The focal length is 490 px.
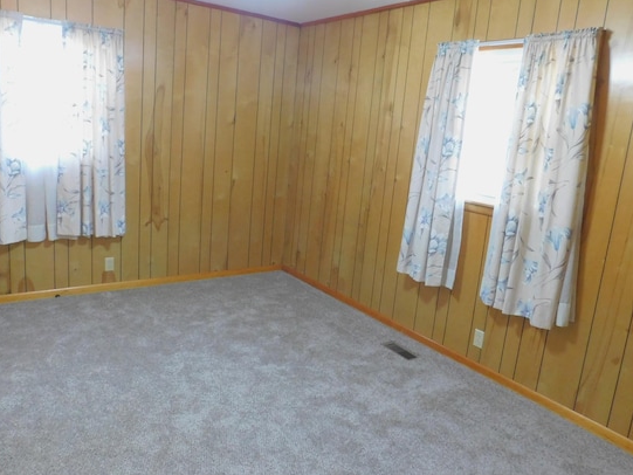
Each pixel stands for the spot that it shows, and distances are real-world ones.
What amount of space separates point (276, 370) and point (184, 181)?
6.38 ft

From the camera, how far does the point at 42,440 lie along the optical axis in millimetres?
2054

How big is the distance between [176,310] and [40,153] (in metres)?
1.43

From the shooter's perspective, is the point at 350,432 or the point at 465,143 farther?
the point at 465,143

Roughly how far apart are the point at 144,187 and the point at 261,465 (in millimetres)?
2525

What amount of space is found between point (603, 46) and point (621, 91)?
0.81 feet

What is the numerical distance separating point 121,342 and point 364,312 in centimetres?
177

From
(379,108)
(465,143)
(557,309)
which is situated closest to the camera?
(557,309)

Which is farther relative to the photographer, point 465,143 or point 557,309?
point 465,143

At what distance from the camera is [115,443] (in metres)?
2.07

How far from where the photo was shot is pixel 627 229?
2.30 m

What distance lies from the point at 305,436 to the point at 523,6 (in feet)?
8.28

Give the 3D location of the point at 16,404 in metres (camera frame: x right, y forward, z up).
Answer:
(-1.40, 2.28, -0.78)

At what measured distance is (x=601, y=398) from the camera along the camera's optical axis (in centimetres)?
244

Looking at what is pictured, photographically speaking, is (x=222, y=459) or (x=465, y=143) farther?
(x=465, y=143)

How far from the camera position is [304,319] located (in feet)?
11.7

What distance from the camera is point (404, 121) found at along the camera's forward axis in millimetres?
3396

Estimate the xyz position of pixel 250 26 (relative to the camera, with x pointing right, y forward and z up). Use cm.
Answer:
(-56, 407, 179)

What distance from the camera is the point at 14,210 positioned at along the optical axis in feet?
10.7

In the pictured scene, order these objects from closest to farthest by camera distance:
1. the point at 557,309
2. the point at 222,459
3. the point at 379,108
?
the point at 222,459 → the point at 557,309 → the point at 379,108

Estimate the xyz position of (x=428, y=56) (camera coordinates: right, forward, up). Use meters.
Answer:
(0.75, 3.18, 1.20)

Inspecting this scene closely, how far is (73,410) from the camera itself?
2.28m

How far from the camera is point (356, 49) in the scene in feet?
12.3
